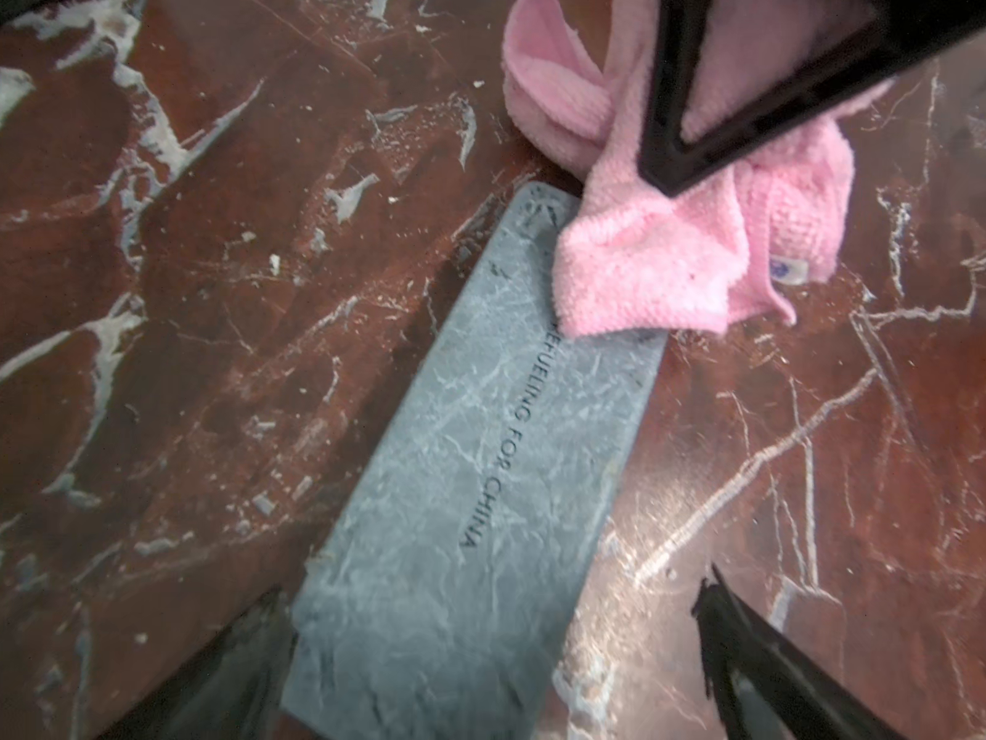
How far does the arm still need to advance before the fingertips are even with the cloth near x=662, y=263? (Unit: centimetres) 5.6 centimetres
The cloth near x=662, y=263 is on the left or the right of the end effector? right
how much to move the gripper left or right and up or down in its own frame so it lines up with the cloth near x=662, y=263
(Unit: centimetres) right 4.8 centimetres and up 5.9 centimetres
